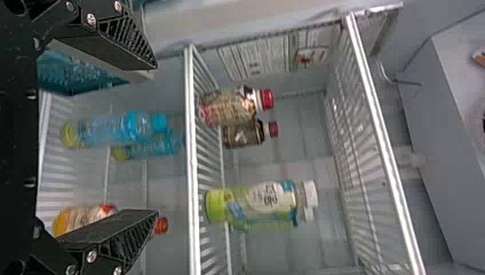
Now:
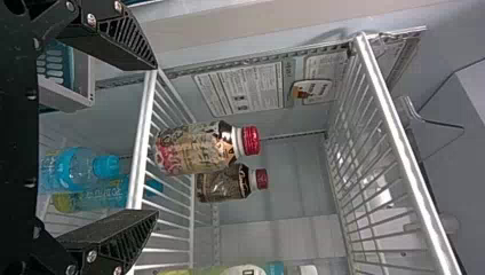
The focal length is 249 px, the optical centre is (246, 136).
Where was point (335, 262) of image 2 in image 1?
[331, 192]
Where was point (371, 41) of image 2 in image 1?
[357, 18]
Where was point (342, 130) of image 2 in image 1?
[337, 88]
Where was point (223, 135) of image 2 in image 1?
[247, 96]
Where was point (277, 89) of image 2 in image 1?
[284, 57]
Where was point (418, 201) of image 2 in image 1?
[378, 135]
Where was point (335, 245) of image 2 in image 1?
[331, 180]
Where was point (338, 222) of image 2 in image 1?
[333, 162]
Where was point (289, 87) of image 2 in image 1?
[294, 55]
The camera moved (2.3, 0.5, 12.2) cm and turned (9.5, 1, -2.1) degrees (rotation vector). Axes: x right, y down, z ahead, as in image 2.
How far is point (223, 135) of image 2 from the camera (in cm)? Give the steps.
Match in image 1: (247, 96)
Lens distortion: small
Without the rotation = (247, 96) rotated by (-9.5, -1, 2.1) degrees = (243, 138)
Shift in x = 243 - 223 = 20 px
Pixels from centre = 243 - 246 = -3 px
Depth = (focal length * move right - pixels from centre * move ahead) / shift = (249 * 2.3 - (-3) * 12.2) / 20 = (572.7 - (-36.6)) / 20 = 609.3 / 20 = 30.5 cm
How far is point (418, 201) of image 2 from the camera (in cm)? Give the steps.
Match in image 1: (378, 135)
Lens distortion: small
Without the rotation = (378, 135) rotated by (-9.5, -1, 2.1) degrees = (374, 181)
Shift in x = 374 - 418 = -44 px
Pixels from centre = 374 - 246 = 128 px
Depth = (focal length * move right - pixels from centre * move ahead) / shift = (249 * 2.3 - 128 * 12.2) / (-44) = (572.7 - 1561.6) / (-44) = -988.9 / (-44) = 22.5 cm
